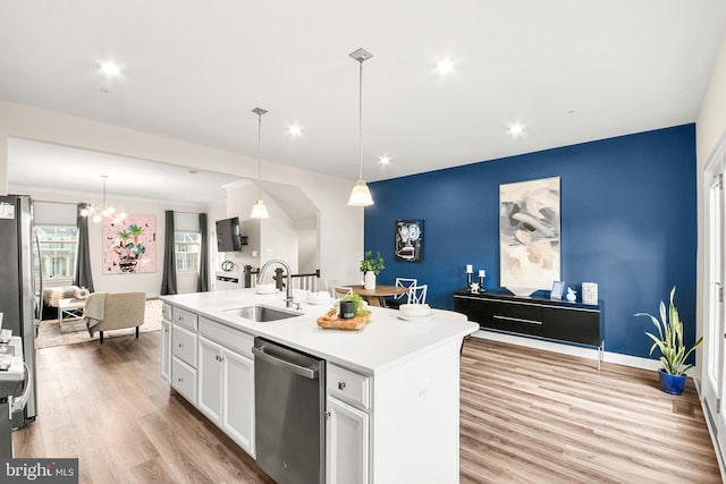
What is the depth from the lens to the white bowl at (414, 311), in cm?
228.9
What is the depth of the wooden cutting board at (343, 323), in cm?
203.1
